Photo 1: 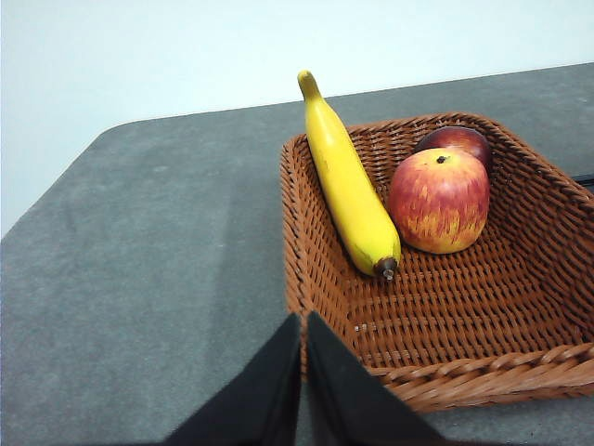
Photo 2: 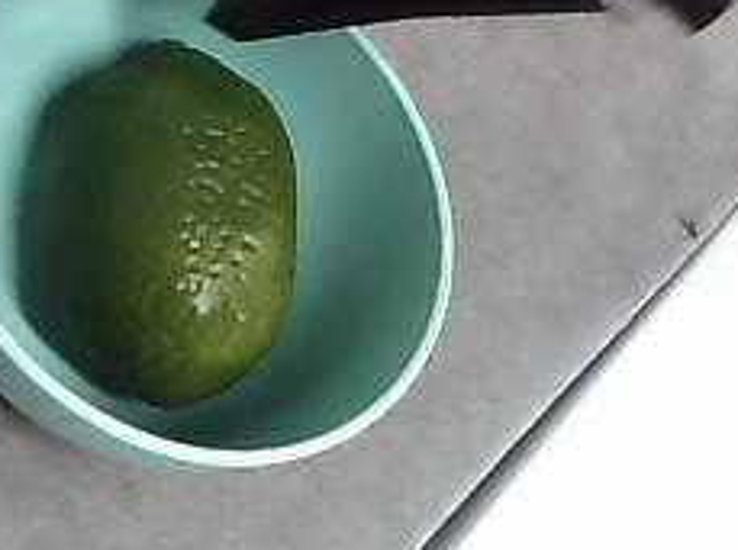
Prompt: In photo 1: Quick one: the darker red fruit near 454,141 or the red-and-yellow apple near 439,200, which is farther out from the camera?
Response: the darker red fruit

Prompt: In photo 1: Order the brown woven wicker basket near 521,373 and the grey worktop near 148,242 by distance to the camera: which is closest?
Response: the brown woven wicker basket

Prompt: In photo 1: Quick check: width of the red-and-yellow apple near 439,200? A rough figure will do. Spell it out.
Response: sixty-seven millimetres

